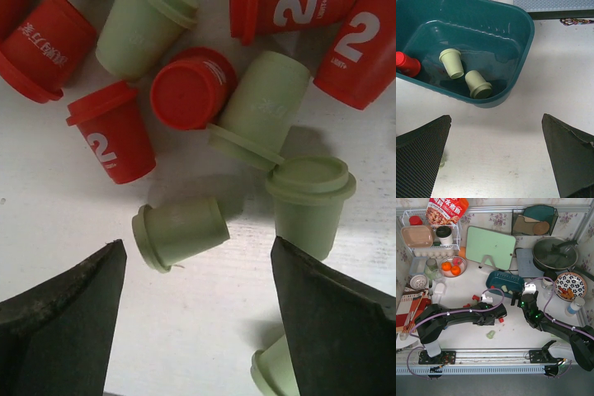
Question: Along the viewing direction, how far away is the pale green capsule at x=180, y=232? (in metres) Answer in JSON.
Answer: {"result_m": 0.155}

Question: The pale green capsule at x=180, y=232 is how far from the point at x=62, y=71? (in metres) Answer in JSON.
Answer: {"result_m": 0.095}

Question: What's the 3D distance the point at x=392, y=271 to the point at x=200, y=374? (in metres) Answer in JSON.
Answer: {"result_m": 0.136}

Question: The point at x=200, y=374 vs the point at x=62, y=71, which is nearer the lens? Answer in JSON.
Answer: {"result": "point at x=62, y=71"}

